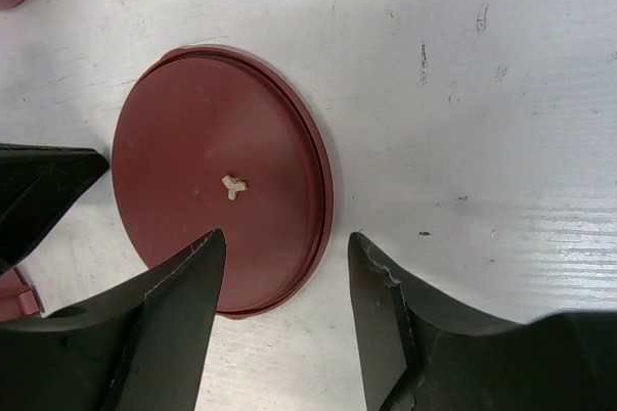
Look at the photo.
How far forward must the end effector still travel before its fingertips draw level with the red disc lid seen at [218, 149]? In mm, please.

61 mm

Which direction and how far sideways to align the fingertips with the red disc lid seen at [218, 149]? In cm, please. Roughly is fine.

Left by 4 cm

